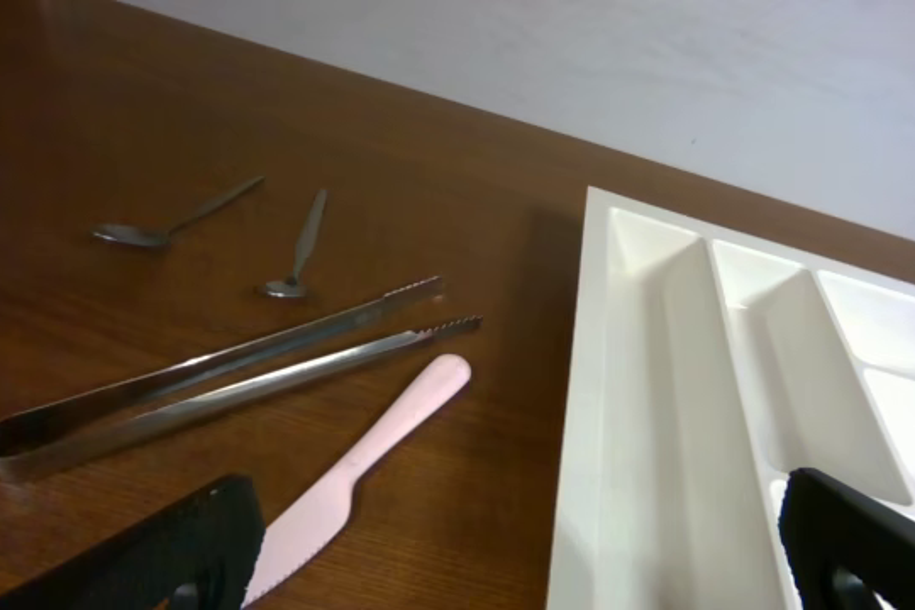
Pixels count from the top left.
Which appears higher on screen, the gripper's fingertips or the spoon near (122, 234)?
the spoon near (122, 234)
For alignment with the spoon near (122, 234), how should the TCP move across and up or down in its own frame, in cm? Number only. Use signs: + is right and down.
(-23.7, 3.1)
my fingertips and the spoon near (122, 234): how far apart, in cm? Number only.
33.5
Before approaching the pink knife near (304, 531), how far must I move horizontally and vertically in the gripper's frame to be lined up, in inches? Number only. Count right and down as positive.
(-3.5, 4.2)
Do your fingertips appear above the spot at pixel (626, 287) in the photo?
no
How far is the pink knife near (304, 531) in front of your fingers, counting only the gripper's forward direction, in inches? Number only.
3.5
